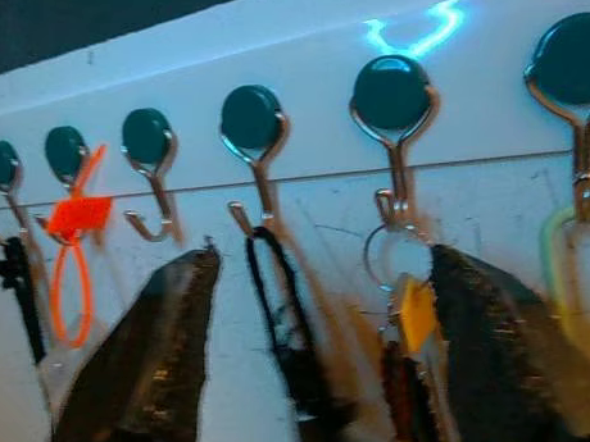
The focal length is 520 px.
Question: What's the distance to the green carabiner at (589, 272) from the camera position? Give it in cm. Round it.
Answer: 12 cm

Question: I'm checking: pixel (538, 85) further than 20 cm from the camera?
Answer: Nope

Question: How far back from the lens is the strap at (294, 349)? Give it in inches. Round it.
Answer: 6 in

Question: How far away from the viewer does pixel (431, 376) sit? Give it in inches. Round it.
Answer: 6 in

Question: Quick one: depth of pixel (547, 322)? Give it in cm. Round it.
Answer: 8 cm

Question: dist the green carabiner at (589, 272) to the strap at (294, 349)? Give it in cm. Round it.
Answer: 9 cm

